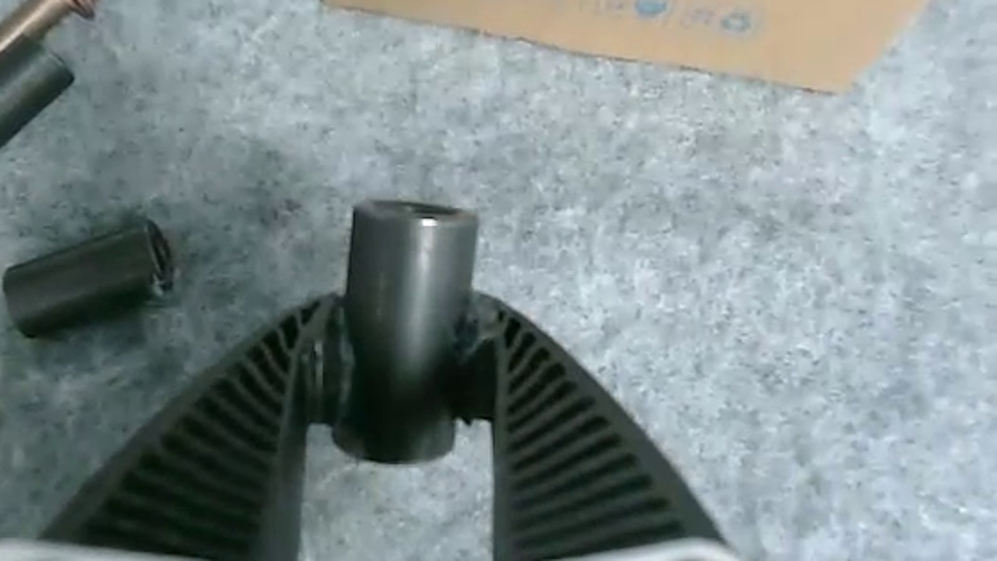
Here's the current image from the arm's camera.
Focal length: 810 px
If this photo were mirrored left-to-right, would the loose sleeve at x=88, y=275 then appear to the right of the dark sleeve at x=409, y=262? yes
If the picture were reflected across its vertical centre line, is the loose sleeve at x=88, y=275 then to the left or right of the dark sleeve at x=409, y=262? right
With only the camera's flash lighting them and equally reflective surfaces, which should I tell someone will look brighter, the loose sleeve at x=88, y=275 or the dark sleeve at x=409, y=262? the dark sleeve
